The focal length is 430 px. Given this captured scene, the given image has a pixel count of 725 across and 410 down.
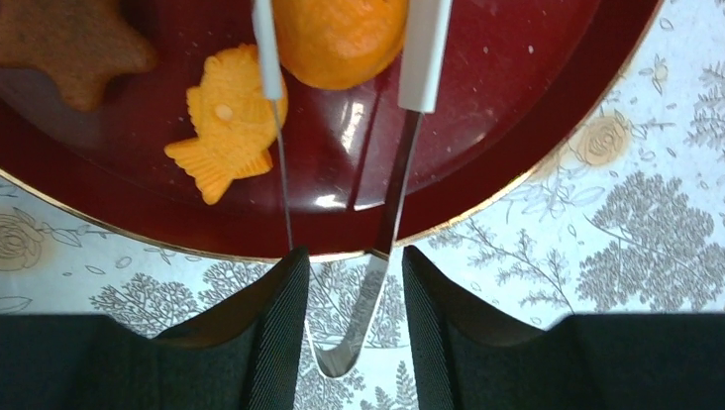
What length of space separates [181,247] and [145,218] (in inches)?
0.72

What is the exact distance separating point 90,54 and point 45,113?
3.6 centimetres

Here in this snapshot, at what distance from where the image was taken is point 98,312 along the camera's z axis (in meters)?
0.193

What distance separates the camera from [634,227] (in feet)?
0.806

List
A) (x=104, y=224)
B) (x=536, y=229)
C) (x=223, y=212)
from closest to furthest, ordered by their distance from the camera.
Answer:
(x=104, y=224) → (x=223, y=212) → (x=536, y=229)

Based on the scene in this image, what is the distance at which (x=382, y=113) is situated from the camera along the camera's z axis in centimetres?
18.7

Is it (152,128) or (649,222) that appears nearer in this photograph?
(152,128)

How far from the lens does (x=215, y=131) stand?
0.520 feet

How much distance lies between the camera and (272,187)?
0.612ft

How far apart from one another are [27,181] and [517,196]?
8.24 inches

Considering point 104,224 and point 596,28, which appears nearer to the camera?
point 104,224

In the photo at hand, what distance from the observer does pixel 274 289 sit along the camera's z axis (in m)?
0.100

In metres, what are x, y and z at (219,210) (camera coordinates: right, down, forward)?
(-0.062, 0.002, 0.183)

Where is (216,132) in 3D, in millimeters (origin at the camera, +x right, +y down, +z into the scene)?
(-55, -27, 159)

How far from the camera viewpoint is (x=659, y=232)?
9.90 inches

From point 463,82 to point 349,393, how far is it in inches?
7.02

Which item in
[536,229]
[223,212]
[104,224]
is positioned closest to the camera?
[104,224]

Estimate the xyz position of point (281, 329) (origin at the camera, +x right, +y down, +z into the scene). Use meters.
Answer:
(-0.018, 0.028, 0.095)

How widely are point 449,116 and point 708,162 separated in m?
0.167

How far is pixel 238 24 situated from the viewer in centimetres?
16.1

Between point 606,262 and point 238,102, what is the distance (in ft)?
0.736

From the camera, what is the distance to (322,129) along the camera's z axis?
0.183m

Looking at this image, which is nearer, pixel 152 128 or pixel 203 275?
pixel 152 128
